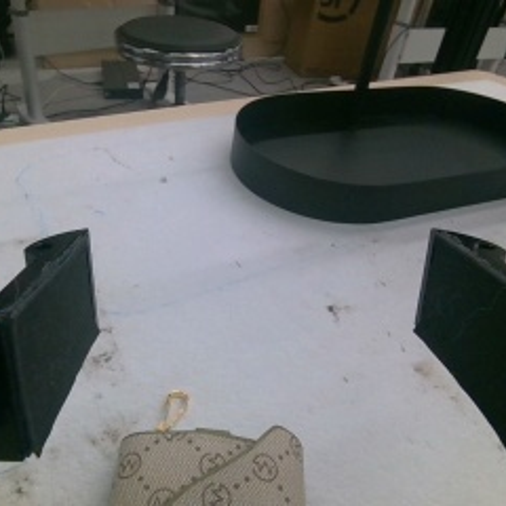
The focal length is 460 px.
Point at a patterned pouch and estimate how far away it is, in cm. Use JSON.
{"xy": [213, 464], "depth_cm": 14.5}
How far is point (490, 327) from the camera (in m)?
0.080
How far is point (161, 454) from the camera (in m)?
0.149
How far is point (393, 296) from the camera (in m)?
0.254
